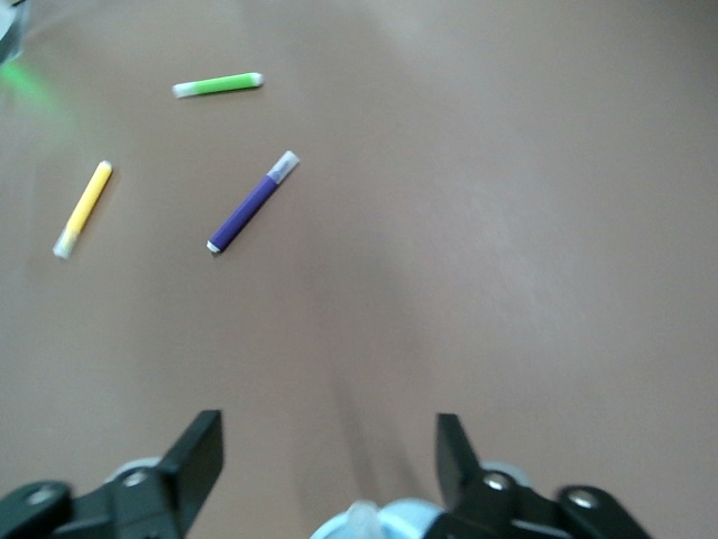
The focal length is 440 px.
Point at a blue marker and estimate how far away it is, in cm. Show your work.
Pixel: (281, 171)
Opposite edges: (211, 250), (295, 155)
Size in pixels = √((295 − 211)² + (250 − 155)²) = 127 px
Actual size ≈ 13.3 cm
Depth = focal length × actual size / size in pixels = 440 × 13.3 / 127 = 46.1 cm
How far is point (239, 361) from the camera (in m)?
0.399
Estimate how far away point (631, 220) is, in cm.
32.8
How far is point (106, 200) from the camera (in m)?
0.548
